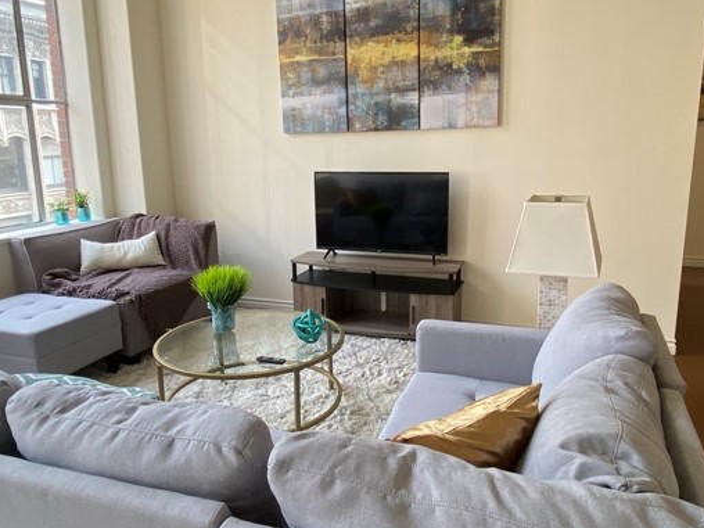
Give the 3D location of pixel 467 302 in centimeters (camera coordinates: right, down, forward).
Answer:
(87, 29, 426)

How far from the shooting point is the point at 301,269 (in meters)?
4.44

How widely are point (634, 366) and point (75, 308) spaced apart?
3070mm

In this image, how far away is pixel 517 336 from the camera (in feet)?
7.70

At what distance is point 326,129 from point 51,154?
7.26 ft

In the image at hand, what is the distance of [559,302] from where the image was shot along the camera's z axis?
260cm

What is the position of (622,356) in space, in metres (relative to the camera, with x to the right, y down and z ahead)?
(0.73, 0.25, 1.52)

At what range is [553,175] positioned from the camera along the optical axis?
384 centimetres

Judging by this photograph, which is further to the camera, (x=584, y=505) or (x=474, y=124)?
(x=474, y=124)

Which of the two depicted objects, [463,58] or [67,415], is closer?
[67,415]

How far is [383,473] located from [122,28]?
4406mm

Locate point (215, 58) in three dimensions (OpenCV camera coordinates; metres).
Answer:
(-1.11, -1.66, 4.55)

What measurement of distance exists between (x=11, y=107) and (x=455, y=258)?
3.45 meters

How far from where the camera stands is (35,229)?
4.24 meters

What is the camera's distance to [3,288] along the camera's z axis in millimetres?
3921

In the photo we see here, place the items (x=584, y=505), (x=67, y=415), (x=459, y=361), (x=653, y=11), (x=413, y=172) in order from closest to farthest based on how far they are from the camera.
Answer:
1. (x=584, y=505)
2. (x=67, y=415)
3. (x=459, y=361)
4. (x=653, y=11)
5. (x=413, y=172)

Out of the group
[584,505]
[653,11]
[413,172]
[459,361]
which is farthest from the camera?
[413,172]

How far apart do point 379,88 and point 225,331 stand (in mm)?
2249

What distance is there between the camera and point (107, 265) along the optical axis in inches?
161

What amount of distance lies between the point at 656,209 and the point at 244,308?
10.1 ft

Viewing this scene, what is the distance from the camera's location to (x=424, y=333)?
2.48 metres

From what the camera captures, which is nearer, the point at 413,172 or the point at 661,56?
the point at 661,56

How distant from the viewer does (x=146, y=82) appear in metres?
4.55
